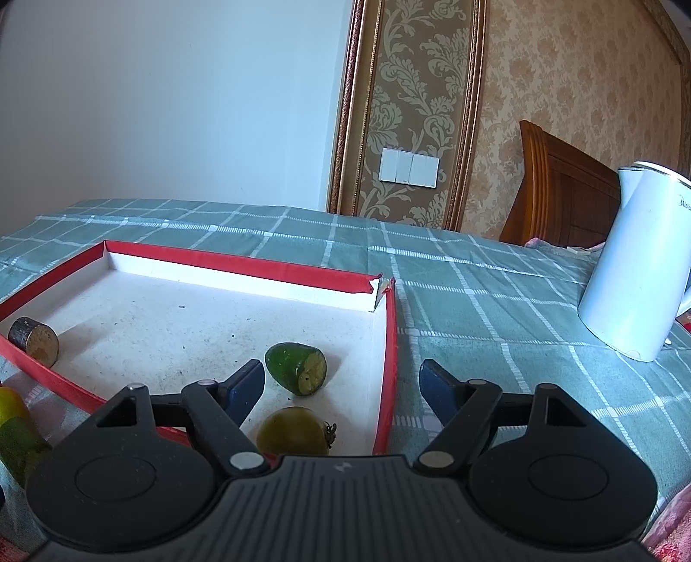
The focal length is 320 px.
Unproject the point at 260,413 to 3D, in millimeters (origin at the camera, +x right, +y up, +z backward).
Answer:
(-49, -75, -178)

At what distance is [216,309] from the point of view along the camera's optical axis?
26.8cm

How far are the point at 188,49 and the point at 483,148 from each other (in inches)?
37.37

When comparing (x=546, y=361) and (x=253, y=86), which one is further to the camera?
(x=253, y=86)

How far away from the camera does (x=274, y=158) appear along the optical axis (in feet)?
2.731

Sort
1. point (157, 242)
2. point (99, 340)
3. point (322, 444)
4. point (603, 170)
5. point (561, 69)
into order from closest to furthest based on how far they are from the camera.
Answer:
point (322, 444) < point (99, 340) < point (157, 242) < point (561, 69) < point (603, 170)

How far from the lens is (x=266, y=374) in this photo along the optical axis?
0.690 ft

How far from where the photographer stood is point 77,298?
24.4 cm

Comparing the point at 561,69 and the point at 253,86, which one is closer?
the point at 253,86

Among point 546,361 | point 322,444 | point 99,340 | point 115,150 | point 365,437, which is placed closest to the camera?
point 322,444

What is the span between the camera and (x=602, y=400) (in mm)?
208

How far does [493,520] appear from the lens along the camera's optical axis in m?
0.038

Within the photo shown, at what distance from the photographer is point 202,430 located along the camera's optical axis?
65 mm

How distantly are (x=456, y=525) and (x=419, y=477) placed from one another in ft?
0.044

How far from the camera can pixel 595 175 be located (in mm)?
991

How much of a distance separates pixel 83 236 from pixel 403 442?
1.748ft

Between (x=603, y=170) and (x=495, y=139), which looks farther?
(x=603, y=170)

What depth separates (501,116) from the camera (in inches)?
34.34

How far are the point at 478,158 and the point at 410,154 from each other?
0.929 ft

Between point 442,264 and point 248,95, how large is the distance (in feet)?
2.261

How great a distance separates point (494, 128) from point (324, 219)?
74.0cm

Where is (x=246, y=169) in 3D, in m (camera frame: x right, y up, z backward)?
(-0.267, 0.329, -0.828)

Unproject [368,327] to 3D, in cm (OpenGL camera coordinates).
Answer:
(2.2, -3.4, -27.4)
